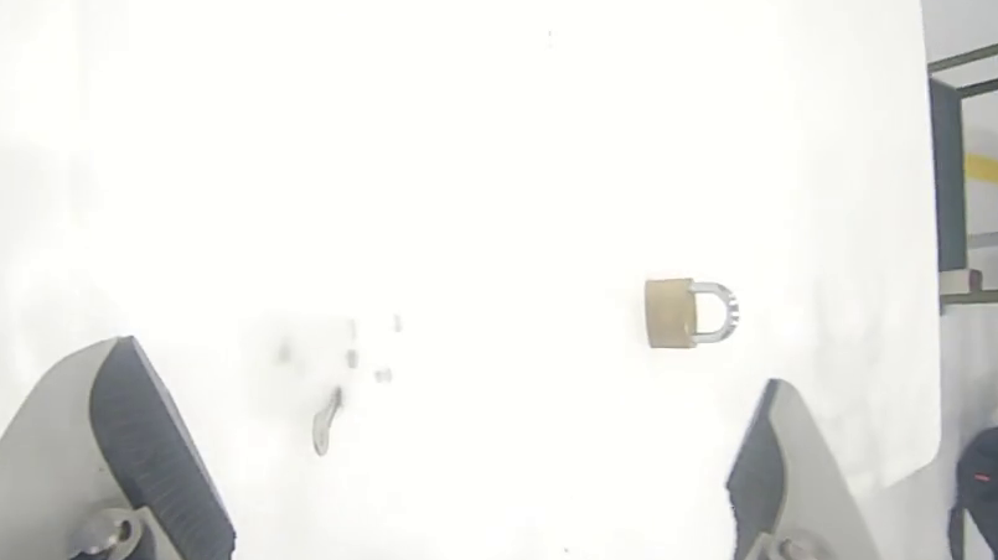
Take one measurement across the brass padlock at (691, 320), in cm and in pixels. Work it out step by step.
Real span: about 4.2 cm
Endpoints: (691, 280), (691, 347)
Span in pixels = 347 - 280 = 67 px
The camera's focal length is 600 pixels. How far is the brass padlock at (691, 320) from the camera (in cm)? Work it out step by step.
Distance = focal length * real span / span in pixels = 600 * 4.2 / 67 = 37.6 cm
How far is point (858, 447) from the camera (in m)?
0.55
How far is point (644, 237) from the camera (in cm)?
38.8
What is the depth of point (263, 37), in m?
0.25
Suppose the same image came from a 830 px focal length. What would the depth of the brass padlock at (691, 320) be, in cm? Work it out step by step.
Distance = focal length * real span / span in pixels = 830 * 4.2 / 67 = 52.0 cm
